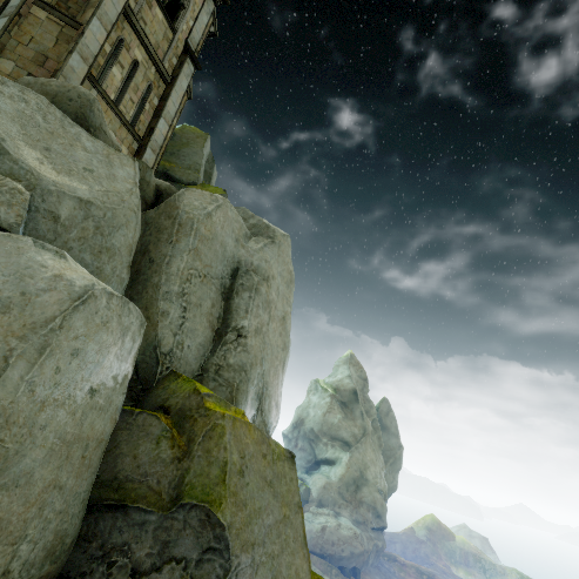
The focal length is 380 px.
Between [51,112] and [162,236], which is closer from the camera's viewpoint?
[51,112]

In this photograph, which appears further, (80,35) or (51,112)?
(80,35)

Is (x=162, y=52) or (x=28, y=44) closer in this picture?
(x=28, y=44)

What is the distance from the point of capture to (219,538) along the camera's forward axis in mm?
6671

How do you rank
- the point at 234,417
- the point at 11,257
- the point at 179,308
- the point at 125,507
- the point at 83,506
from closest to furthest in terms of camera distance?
1. the point at 11,257
2. the point at 83,506
3. the point at 125,507
4. the point at 234,417
5. the point at 179,308

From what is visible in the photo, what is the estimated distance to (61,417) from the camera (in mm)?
5080

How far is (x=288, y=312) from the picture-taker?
1691 centimetres

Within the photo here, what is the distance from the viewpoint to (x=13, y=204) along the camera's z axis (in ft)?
21.0

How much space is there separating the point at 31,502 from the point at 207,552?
337cm

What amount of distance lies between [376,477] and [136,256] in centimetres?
5180

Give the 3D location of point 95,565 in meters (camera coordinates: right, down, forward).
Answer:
(-3.44, 4.88, 6.14)

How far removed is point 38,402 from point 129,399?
5.04m

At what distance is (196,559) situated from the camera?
6.57 m

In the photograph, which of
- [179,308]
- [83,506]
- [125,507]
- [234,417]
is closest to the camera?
[83,506]

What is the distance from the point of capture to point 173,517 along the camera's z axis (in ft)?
21.9

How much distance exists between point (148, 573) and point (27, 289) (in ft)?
17.6

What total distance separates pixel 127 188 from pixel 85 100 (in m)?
3.02

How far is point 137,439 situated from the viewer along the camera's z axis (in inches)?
289

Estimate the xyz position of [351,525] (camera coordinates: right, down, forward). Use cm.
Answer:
(726, 2837, 4415)

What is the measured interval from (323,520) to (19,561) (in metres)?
46.2

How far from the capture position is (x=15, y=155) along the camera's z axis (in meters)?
7.28

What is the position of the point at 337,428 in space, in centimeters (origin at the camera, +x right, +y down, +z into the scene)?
(690, 2076, 5547)

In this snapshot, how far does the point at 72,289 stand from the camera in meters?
5.22
